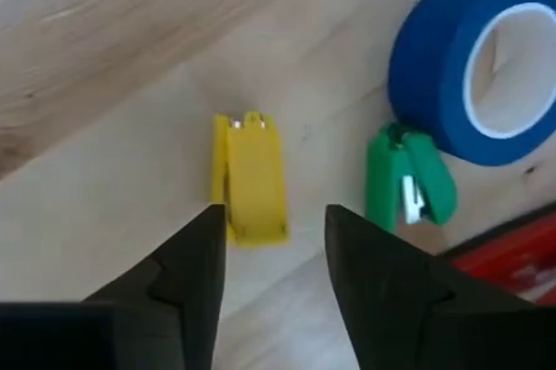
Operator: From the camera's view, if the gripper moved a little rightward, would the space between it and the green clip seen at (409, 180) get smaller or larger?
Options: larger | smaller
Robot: smaller
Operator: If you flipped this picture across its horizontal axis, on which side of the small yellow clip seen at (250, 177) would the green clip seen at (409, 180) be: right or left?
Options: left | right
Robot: right
